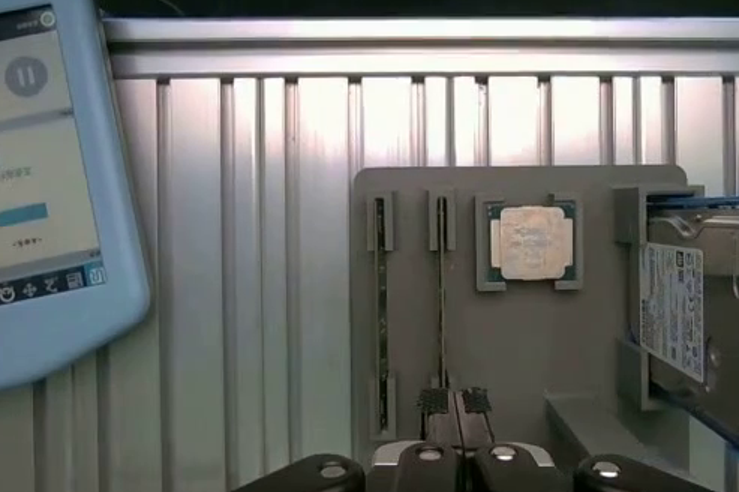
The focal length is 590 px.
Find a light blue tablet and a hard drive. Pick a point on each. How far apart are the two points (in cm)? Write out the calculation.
Light blue tablet: at (44, 263), depth ≈ 33.2 cm
Hard drive: at (738, 348), depth ≈ 24.1 cm
Offset in the image plane ≈ 34.6 cm
Depth offset = 33.2 − 24.1 = 9.1 cm
Straight-line distance = √(offset in the image plane² + depth offset²) = √(34.6² + 9.1²) = 35.8 cm
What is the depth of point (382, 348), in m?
0.36
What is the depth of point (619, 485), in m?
0.10
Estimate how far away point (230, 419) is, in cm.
36.9
